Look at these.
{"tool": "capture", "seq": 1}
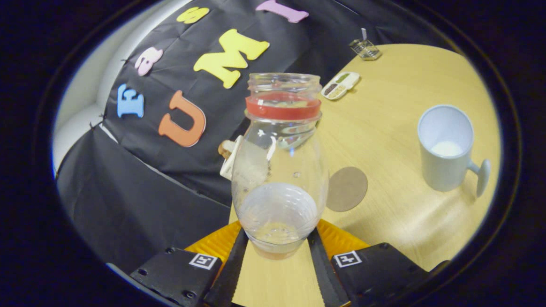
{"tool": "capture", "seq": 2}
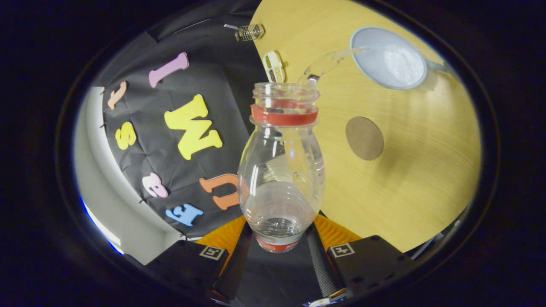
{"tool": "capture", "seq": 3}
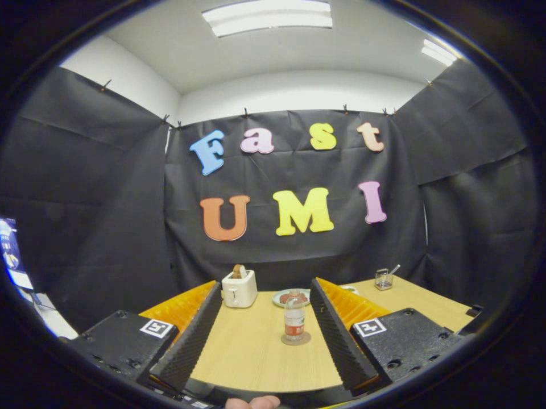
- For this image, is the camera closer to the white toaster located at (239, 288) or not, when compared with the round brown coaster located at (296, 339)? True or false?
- false
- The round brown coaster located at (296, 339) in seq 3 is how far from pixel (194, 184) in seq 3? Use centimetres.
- 118.2 cm
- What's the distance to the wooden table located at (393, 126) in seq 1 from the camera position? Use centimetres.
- 22.2 cm
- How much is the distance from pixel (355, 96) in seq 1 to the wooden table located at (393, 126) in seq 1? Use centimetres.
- 20.8 cm
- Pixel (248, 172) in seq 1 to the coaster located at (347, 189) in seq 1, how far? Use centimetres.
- 23.8 cm
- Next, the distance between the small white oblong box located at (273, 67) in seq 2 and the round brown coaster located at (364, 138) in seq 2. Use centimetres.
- 38.6 cm
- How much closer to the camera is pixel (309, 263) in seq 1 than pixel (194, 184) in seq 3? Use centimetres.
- 98.6 cm
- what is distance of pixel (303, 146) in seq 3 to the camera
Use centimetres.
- 121.3 cm
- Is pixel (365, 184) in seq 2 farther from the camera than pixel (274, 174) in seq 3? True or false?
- false
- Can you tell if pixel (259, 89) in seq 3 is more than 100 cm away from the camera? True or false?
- true
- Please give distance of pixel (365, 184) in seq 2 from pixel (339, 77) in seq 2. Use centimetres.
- 28.6 cm
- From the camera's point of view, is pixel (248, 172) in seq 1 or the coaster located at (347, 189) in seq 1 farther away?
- the coaster located at (347, 189) in seq 1
